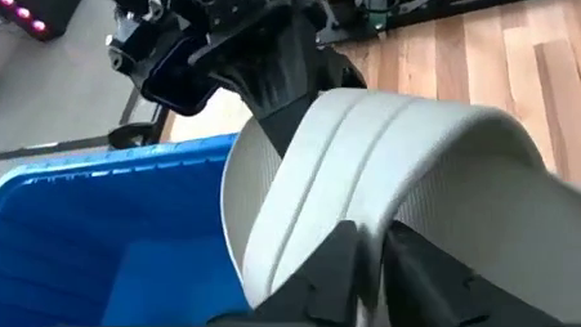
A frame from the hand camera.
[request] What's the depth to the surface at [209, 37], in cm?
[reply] 22.6cm
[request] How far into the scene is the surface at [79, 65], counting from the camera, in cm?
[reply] 302.8cm
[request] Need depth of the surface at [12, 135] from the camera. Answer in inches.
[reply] 115.9in
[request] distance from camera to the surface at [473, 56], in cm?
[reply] 57.6cm
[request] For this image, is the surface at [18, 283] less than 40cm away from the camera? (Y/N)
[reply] N
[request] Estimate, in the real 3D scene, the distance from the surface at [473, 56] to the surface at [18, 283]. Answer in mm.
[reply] 660mm
